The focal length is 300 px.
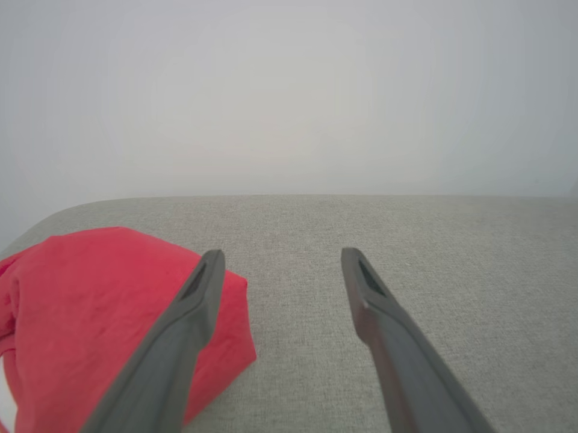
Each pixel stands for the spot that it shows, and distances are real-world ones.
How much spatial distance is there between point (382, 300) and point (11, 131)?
0.701 meters

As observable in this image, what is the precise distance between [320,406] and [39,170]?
65.4cm

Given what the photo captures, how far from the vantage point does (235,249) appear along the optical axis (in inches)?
11.86

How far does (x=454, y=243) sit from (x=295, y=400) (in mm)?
227

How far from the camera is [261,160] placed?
560 mm

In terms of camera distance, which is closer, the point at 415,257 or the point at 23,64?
the point at 415,257

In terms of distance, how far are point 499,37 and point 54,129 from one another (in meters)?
0.783

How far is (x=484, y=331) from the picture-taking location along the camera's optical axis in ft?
0.714

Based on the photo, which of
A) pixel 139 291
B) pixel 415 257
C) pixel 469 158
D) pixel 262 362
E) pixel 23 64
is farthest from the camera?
pixel 469 158

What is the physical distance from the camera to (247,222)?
1.146ft

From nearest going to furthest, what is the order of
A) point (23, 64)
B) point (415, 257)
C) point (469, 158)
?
point (415, 257) → point (23, 64) → point (469, 158)

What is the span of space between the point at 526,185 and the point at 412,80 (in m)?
0.361

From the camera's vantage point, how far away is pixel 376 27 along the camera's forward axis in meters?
0.452

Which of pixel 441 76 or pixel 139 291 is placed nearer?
pixel 139 291

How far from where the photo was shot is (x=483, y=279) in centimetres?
26.1

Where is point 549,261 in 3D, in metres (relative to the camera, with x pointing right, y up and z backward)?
(0.255, -0.045, -0.283)

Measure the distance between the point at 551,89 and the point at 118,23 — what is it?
0.747m

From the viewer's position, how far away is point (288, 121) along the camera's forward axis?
0.524m

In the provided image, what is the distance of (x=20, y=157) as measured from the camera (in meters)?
0.535

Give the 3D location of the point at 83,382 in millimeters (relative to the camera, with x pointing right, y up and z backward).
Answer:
(-94, -77, -133)

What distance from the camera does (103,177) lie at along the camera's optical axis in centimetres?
56.2

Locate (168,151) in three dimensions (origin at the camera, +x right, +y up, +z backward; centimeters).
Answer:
(-22.2, 12.1, -54.1)

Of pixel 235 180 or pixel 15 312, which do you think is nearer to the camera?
pixel 15 312
